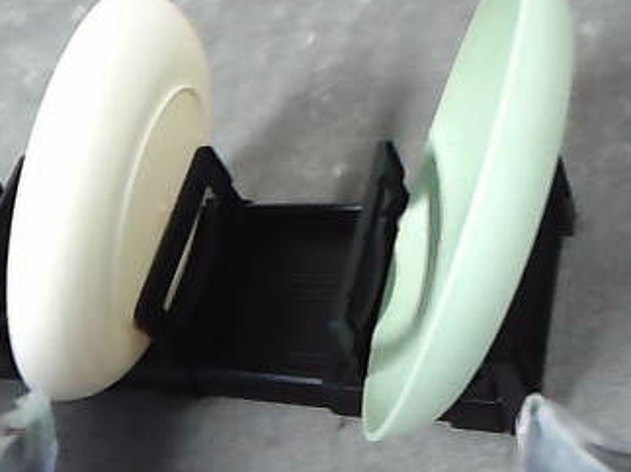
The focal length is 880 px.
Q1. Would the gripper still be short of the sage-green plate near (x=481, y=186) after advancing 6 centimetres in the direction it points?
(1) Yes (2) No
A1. (1)

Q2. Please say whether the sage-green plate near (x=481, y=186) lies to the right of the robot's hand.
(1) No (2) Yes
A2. (2)

